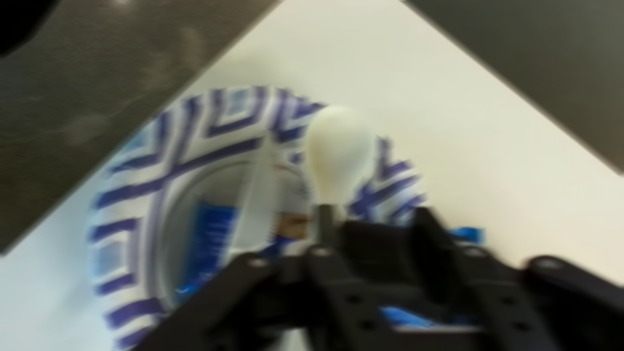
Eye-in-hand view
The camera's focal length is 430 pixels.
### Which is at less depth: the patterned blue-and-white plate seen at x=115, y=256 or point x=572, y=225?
the patterned blue-and-white plate seen at x=115, y=256

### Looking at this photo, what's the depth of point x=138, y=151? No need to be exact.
168 millimetres

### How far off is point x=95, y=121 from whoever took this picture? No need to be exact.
947 millimetres

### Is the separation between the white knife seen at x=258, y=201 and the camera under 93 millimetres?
nope

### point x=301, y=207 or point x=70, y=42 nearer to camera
point x=301, y=207

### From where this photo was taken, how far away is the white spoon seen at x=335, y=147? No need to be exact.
204 millimetres

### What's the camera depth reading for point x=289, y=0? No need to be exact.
281 millimetres

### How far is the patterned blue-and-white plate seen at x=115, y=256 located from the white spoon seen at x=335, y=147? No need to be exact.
107 millimetres

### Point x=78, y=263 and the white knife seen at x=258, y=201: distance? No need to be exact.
81 millimetres

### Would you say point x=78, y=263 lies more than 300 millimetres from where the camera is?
nope

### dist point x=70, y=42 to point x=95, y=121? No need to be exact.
213 millimetres

